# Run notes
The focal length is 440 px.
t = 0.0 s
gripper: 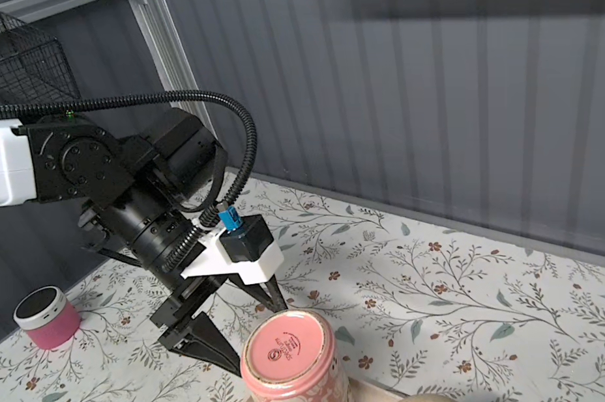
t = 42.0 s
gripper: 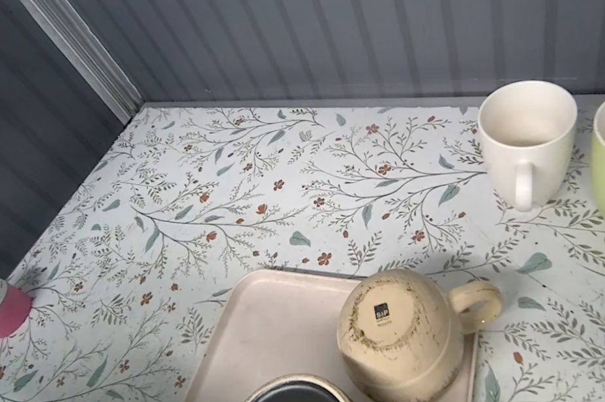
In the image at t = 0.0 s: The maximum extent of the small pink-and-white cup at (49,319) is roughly 0.084 metres.
